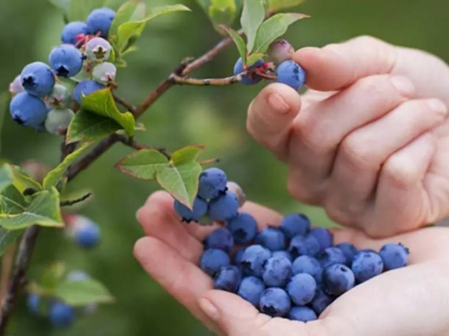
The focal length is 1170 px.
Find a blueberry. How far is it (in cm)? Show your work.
Position in the image: (27, 109)
Edges: (10, 102), (46, 118)
Span in pixels = √((46 − 10)² + (118 − 102)²) = 39 px
Actual span ≈ 1.7 cm
Depth = focal length × actual span ÷ span in pixels = 1170 × 1.7 ÷ 39 = 51.0 cm
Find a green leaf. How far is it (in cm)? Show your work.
Position in the image: (37, 212)
Edges: (3, 227), (58, 203)
Span in pixels = √((58 − 3)² + (227 − 203)²) = 60 px
Actual span ≈ 2.4 cm
Depth = focal length × actual span ÷ span in pixels = 1170 × 2.4 ÷ 60 = 46.8 cm
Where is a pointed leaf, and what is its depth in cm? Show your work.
Position in the image: (275, 29)
Edges: (253, 48), (302, 13)
Span in pixels = √((302 − 253)² + (48 − 13)²) = 60 px
Actual span ≈ 2.6 cm
Depth = focal length × actual span ÷ span in pixels = 1170 × 2.6 ÷ 60 = 50.7 cm
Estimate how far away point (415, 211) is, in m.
0.625
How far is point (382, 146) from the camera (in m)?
0.603
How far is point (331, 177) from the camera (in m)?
0.638
